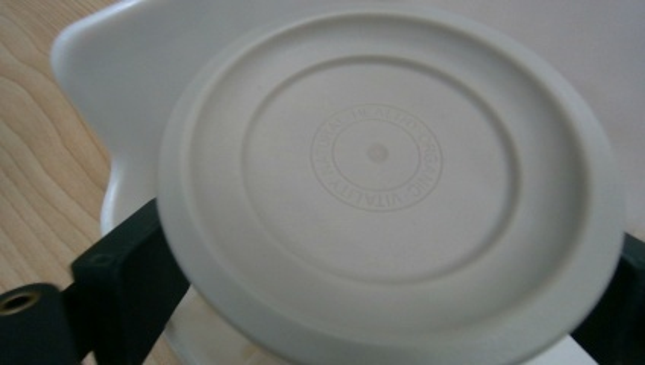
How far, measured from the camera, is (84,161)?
167 millimetres

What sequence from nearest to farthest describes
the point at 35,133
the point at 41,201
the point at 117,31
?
the point at 117,31, the point at 41,201, the point at 35,133

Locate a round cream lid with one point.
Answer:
(381, 174)

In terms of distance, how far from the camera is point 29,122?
0.597ft

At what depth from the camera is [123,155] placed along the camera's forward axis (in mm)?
97

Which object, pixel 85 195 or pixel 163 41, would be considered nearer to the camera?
pixel 163 41

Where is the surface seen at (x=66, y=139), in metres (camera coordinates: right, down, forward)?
(-0.137, -0.024, 0.175)

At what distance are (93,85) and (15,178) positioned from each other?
128mm

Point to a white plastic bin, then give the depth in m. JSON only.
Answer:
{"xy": [98, 63], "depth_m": 0.078}

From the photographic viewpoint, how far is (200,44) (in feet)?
0.311

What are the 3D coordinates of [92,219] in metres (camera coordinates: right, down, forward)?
(-0.105, 0.017, 0.150)

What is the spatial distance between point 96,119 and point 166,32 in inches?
1.15

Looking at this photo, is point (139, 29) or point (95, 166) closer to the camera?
point (139, 29)

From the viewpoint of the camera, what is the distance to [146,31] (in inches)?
3.25

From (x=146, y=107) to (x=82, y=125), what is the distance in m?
0.118

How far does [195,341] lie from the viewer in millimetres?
110

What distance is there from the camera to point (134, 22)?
3.12 inches

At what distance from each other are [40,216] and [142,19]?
0.125 metres

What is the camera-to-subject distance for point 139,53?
8.5 centimetres
